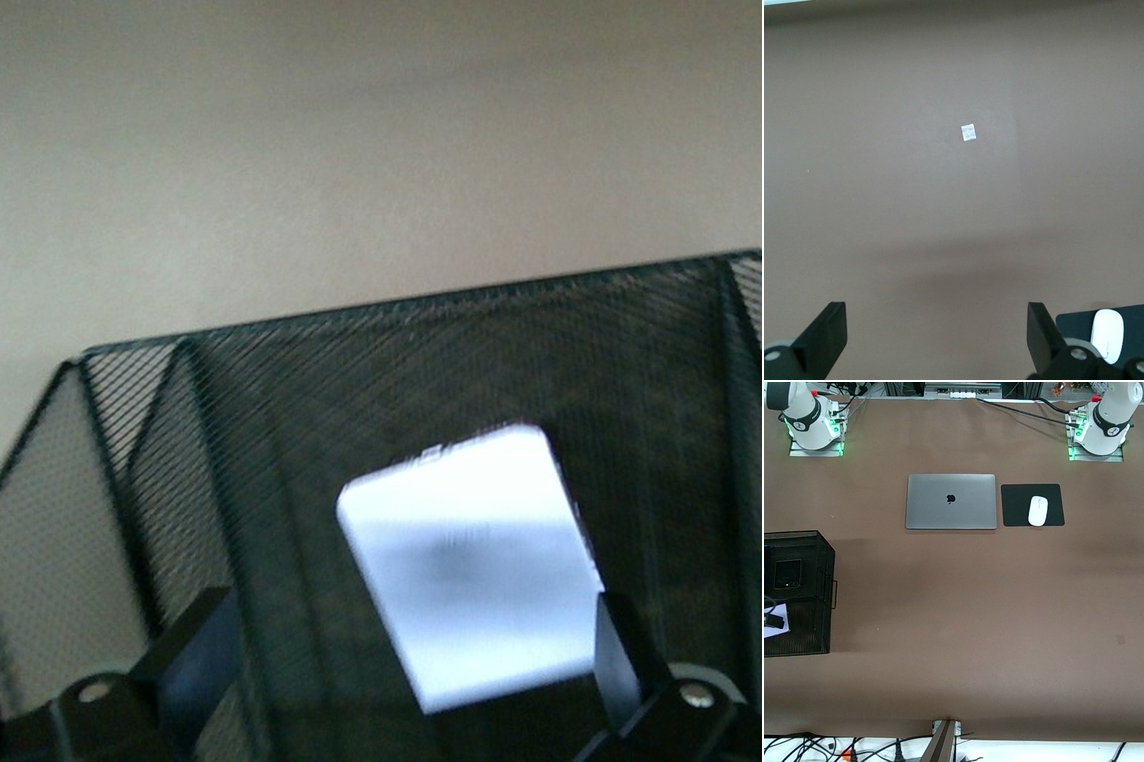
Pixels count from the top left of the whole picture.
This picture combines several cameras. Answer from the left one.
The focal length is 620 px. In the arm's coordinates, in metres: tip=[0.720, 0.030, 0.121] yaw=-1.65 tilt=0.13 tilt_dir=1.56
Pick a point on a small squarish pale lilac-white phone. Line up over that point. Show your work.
Small squarish pale lilac-white phone: pixel (467, 573)
Spot straight below the gripper: (450, 532)
Offset right in the picture ~ 0.005 m
Offset up in the picture ~ -0.016 m
Picture right, in the arm's axes = (cos(yaw), sin(yaw)) = (cos(-1.65), sin(-1.65)) = (-0.079, -0.997)
Picture up, in the arm's axes = (-sin(yaw), cos(yaw)) = (0.997, -0.079)
Move = offset right * picture right + offset up * picture up = 0.005 * (-0.079, -0.997) + (-0.016) * (0.997, -0.079) = (-0.016, -0.004) m
New position = tip + move = (0.720, 0.030) + (-0.016, -0.004) = (0.704, 0.026) m
Distance to move = sqrt((-0.016)**2 + (-0.004)**2) = 0.016 m
Lined up before the move (within 0.02 m)? 0.016 < 0.02, so yes
